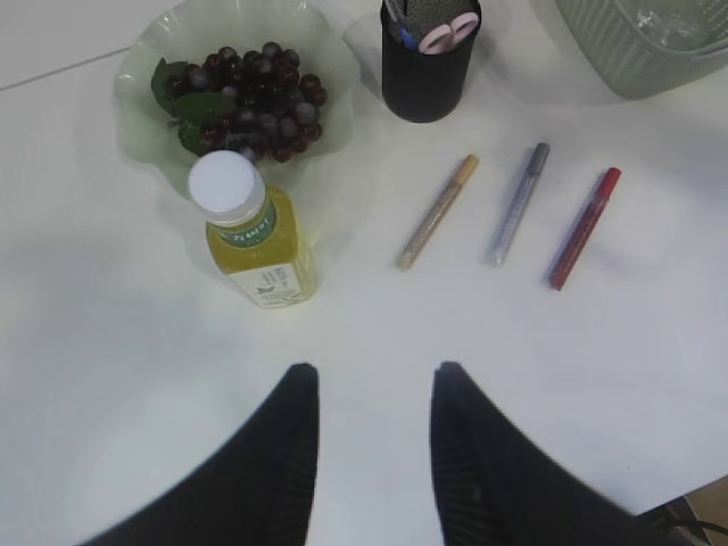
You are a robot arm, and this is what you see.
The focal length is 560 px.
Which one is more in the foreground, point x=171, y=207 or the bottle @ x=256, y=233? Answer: bottle @ x=256, y=233
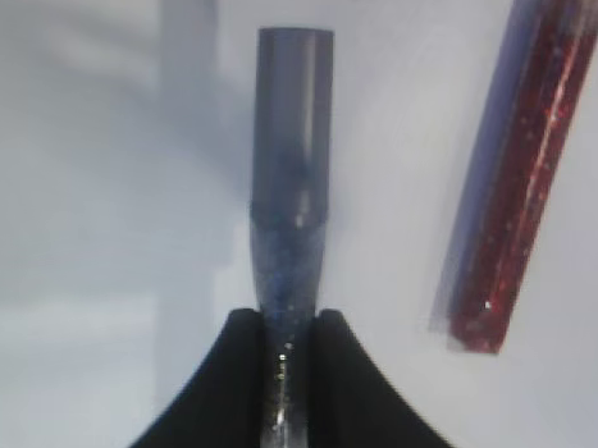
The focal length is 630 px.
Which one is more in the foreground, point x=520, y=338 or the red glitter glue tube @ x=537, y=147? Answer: red glitter glue tube @ x=537, y=147
